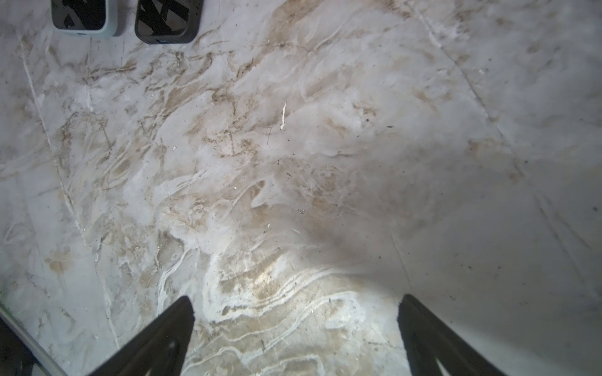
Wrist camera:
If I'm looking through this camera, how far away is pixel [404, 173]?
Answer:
12.7 centimeters
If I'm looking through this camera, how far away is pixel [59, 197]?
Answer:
25.7 centimeters
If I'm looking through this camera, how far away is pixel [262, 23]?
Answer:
16.6 centimeters
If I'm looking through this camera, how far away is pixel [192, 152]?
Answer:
18.6 centimeters
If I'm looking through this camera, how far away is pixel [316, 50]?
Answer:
15.0 centimeters
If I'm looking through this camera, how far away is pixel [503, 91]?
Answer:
11.3 centimeters
